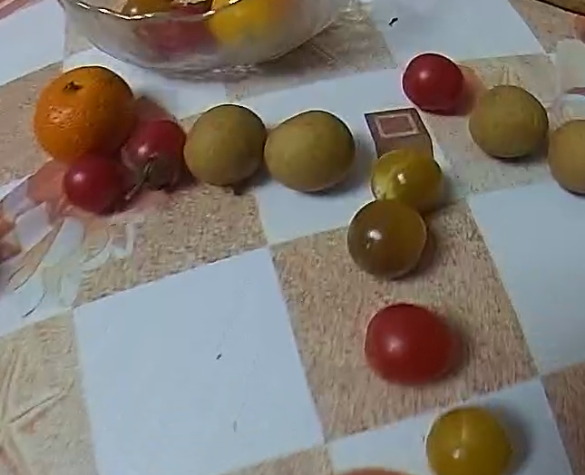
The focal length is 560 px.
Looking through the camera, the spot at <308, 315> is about 16.3 centimetres away.
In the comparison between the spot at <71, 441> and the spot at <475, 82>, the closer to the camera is the spot at <71, 441>.
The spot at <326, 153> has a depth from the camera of 16.7 centimetres.
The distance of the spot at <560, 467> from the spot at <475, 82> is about 14.5 centimetres.
